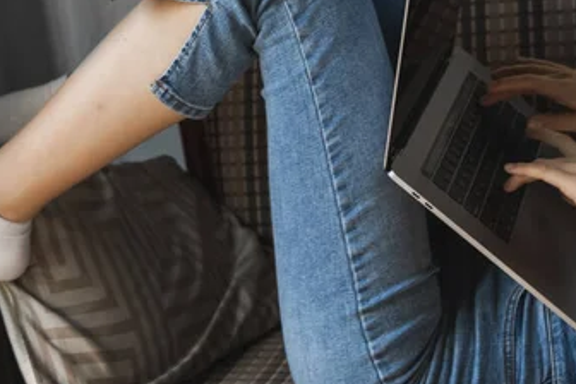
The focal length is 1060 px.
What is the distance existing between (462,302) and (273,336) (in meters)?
0.35

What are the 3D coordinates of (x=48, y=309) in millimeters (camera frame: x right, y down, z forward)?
(-266, 131, 1208)

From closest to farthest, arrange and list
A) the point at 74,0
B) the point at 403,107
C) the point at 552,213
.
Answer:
1. the point at 403,107
2. the point at 552,213
3. the point at 74,0

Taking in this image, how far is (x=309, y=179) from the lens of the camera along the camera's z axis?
1.05m

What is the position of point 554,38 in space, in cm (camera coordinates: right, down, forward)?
(37, -21, 147)

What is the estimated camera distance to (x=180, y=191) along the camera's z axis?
5.01ft

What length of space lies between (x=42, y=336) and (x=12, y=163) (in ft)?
0.68

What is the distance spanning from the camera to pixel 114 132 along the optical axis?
106 cm

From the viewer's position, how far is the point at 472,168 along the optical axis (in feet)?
3.49

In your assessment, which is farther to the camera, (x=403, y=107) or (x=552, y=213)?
(x=552, y=213)

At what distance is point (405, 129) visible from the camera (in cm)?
100

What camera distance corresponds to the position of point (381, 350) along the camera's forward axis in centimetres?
108

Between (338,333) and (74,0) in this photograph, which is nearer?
(338,333)

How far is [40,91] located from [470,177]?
61 centimetres

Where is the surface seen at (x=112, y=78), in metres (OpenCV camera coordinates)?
(-0.17, -0.11, 1.04)

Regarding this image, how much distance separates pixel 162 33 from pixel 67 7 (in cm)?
93

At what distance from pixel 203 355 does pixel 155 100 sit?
0.42 m

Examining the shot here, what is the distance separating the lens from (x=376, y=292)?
1061 millimetres

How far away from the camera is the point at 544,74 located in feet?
4.09

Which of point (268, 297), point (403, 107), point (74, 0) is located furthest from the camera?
point (74, 0)

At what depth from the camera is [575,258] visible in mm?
1129

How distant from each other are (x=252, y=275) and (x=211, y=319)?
0.13 metres

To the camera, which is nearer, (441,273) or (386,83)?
(386,83)
